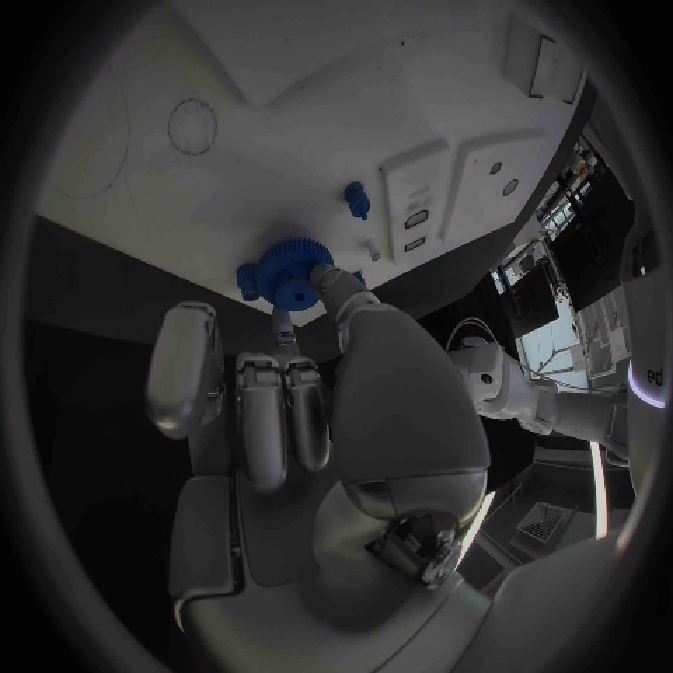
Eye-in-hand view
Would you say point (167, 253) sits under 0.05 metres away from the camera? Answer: nope
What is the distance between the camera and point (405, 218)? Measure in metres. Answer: 0.142 metres, roughly.
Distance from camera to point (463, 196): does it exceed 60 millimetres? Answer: yep
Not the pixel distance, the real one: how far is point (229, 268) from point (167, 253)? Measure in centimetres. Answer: They're about 5.1 centimetres apart.
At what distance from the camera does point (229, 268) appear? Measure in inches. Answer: Its depth is about 5.4 inches.
